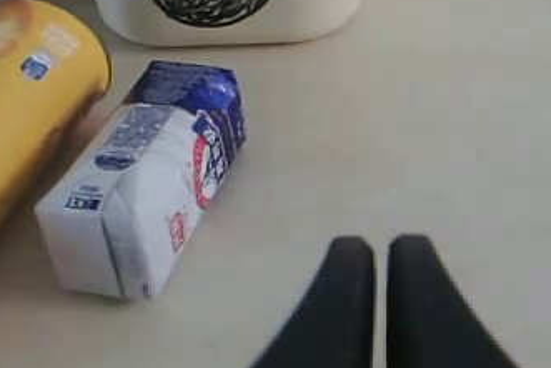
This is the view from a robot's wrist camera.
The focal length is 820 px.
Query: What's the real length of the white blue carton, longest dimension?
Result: 11.0 cm.
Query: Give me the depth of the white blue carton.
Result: 30.7 cm.
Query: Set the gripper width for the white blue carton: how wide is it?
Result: 5.4 cm.
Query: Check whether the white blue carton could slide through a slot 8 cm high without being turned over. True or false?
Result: True.
